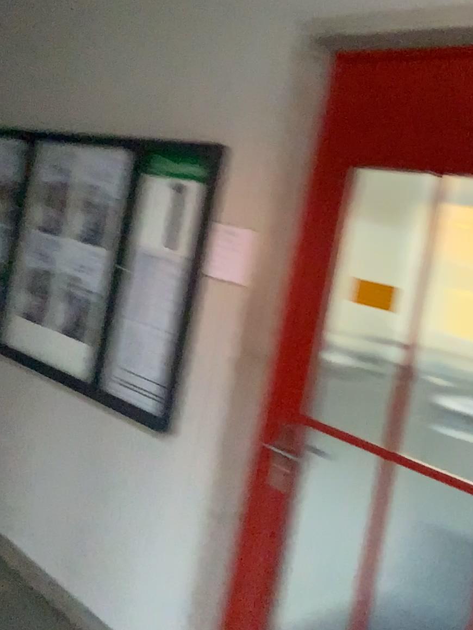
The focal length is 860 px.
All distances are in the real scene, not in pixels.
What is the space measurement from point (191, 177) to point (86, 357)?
99 centimetres

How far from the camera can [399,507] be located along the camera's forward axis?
2.64 meters

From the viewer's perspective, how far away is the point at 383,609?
2664mm

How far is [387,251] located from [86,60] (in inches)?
75.8

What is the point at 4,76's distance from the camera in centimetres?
481

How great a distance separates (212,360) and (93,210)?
1.12 metres

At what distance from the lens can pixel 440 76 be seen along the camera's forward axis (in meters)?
2.64

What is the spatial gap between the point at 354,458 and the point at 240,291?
71 cm

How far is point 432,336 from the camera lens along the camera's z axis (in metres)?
2.59

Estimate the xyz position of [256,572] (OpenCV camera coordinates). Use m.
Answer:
(0.07, 0.88, 3.04)

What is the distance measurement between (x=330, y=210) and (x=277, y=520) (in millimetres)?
1074

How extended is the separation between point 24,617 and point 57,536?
1.27ft

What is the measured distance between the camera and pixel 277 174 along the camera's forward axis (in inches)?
120

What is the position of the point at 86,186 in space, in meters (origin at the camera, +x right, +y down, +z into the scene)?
(-0.70, -0.60, 4.01)

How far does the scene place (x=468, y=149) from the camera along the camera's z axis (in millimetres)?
2529

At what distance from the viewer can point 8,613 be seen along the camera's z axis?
3.61 metres

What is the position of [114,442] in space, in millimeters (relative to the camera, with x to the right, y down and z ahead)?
(-506, 527, 3659)

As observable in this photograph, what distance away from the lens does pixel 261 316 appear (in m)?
3.04
